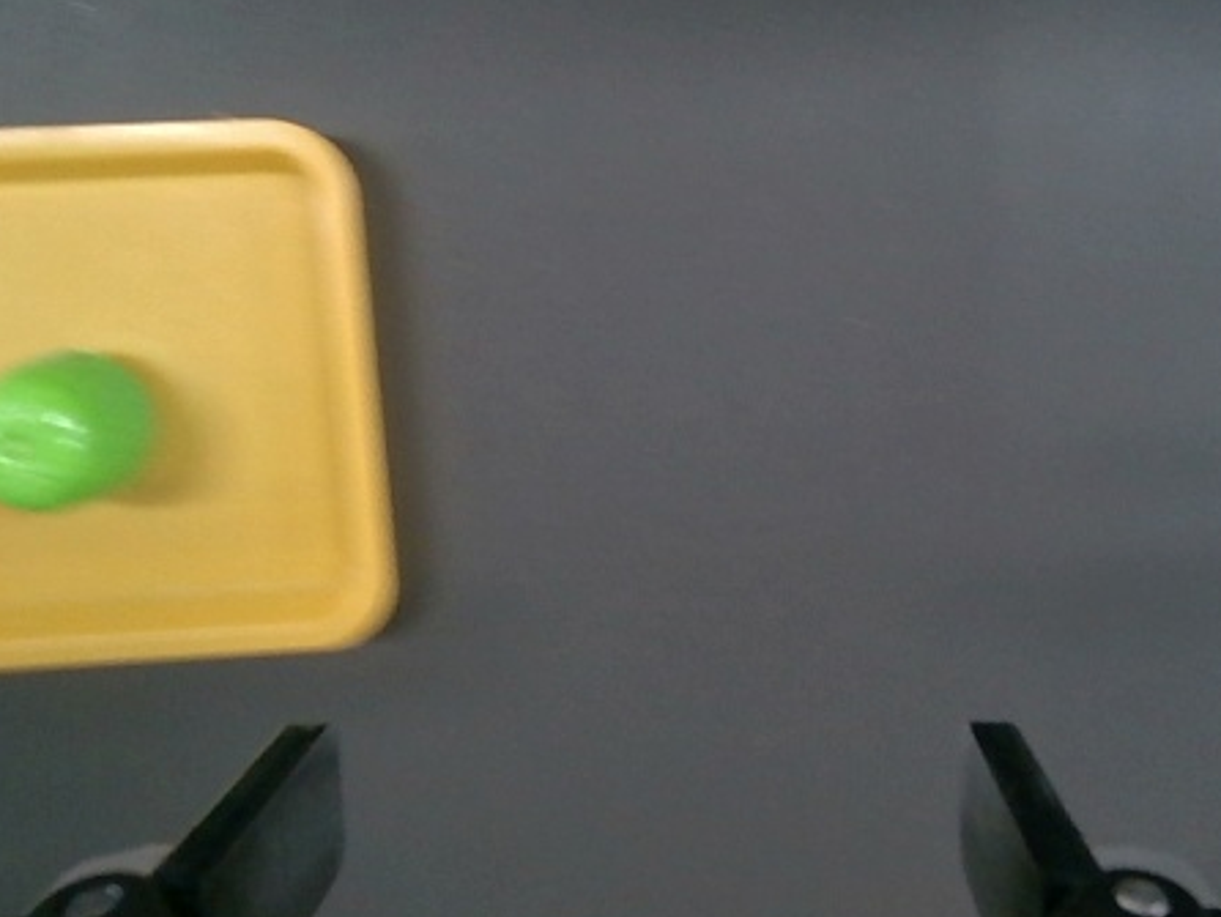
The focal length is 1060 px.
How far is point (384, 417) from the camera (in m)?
0.550
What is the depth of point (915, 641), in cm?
59.8
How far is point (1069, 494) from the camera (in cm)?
59.1
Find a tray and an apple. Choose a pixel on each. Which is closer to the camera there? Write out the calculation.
Tray: pixel (340, 316), depth ≈ 51.9 cm
Apple: pixel (58, 433), depth ≈ 46.9 cm
Comparison: 46.9 < 51.9
Closer to the camera: apple
